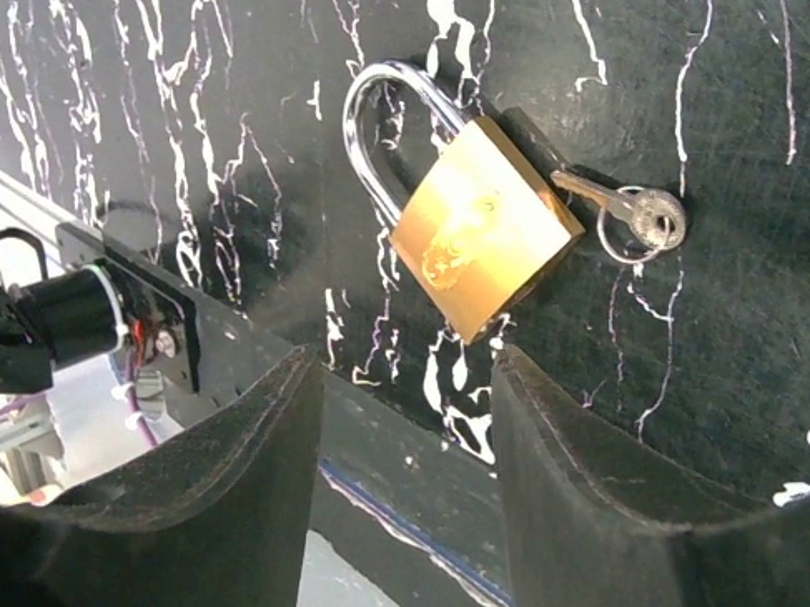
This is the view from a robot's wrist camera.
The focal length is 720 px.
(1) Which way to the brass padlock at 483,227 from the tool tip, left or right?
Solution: right
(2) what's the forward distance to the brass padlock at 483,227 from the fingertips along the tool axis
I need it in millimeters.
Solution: approx. 77 mm
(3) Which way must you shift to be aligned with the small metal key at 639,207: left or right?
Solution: right
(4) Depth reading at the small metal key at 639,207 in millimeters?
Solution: approx. 206 mm
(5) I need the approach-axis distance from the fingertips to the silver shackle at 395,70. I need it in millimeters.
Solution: approx. 133 mm
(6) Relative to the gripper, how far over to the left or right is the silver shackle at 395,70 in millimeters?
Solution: 3 mm right
